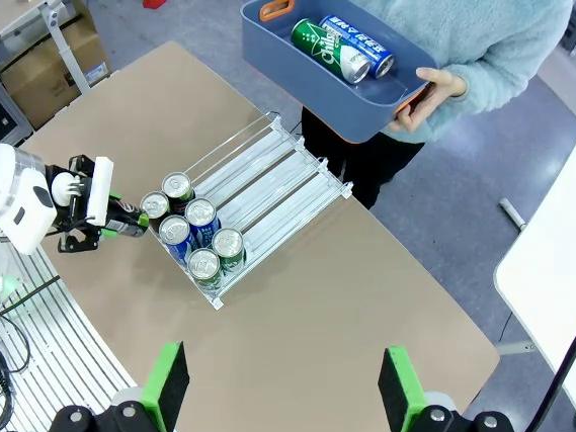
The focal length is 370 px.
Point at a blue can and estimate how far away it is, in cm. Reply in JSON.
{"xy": [200, 211], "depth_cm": 59.8}
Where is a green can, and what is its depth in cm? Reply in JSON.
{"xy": [324, 46], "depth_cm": 53.6}
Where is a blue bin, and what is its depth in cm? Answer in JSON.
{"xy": [357, 110], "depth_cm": 49.0}
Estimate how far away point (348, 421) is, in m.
0.645
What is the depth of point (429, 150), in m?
1.897
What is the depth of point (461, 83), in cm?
51.0
